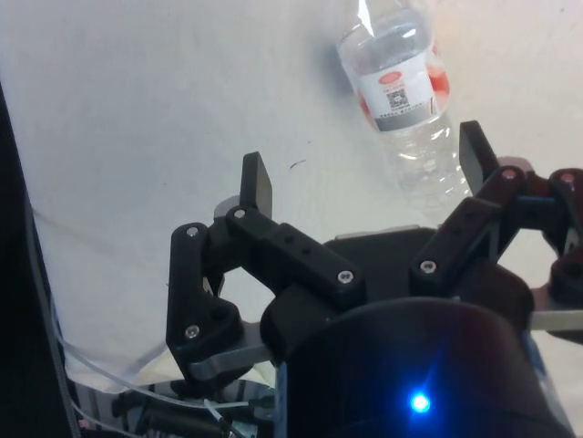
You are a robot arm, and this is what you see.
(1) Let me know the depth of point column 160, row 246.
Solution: 549 mm
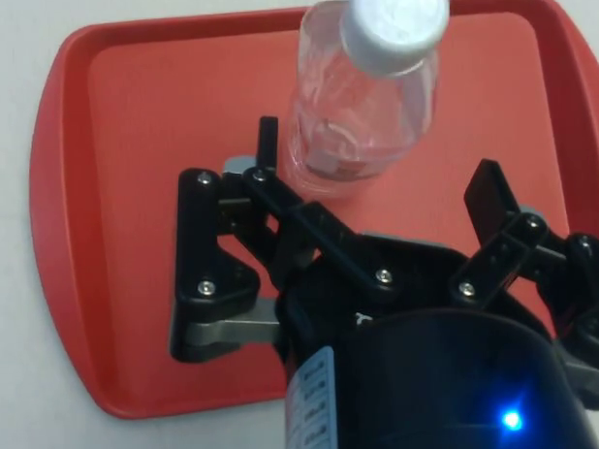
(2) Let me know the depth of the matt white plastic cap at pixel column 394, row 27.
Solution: 201 mm
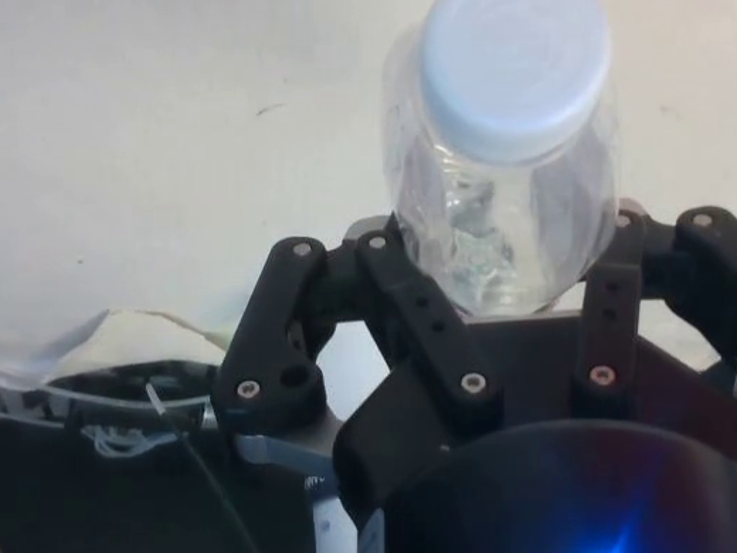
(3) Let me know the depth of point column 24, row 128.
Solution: 456 mm
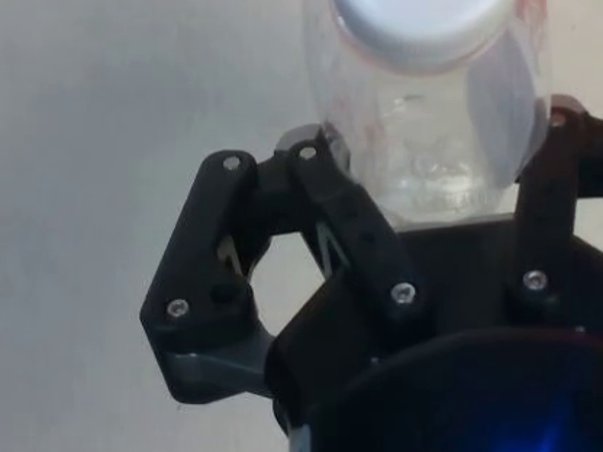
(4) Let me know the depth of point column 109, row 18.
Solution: 423 mm
